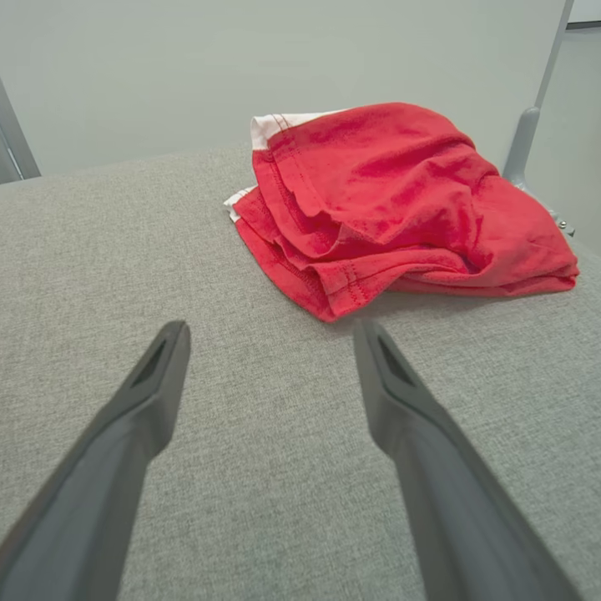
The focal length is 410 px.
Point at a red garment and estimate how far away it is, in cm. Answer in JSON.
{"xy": [380, 211], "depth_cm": 21.3}
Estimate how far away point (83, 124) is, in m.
0.663
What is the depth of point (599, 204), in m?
1.131
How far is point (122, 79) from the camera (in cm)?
63.2
